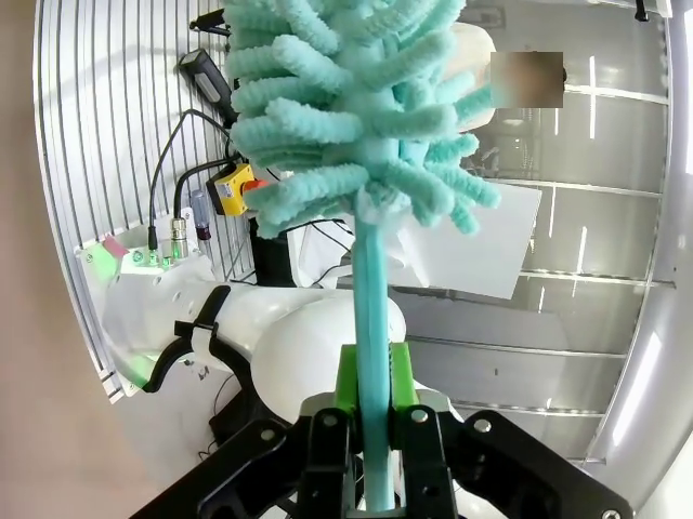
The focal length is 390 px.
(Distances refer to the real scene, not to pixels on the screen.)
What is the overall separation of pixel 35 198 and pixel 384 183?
32.5 centimetres

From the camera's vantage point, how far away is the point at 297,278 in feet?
2.73

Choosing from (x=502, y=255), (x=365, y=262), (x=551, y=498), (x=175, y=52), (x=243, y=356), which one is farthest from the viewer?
(x=502, y=255)

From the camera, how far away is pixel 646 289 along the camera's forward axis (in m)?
2.14

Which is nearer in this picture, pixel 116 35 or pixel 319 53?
pixel 319 53

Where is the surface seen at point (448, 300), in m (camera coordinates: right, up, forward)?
(0.752, -0.258, 2.845)

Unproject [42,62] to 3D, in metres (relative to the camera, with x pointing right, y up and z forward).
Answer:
(-0.381, 0.254, 0.335)

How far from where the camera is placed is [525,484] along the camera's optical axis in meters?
0.08

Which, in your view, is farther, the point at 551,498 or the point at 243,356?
the point at 243,356

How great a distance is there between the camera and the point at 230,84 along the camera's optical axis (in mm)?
686

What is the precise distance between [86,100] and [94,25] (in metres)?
0.12

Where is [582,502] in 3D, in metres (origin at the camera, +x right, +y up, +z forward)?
(0.051, -0.052, 0.064)

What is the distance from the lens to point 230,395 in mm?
2181

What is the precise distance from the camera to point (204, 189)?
0.67 m

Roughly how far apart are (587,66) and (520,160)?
820 millimetres

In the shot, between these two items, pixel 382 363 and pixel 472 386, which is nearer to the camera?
pixel 382 363

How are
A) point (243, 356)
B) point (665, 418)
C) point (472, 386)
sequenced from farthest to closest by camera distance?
1. point (472, 386)
2. point (665, 418)
3. point (243, 356)

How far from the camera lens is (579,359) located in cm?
250.7

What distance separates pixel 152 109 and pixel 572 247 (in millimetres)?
2545

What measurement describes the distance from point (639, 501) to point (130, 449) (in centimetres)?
287.4

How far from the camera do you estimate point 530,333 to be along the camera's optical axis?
263.7 cm

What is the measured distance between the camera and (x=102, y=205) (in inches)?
18.58

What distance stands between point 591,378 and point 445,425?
122.85 inches
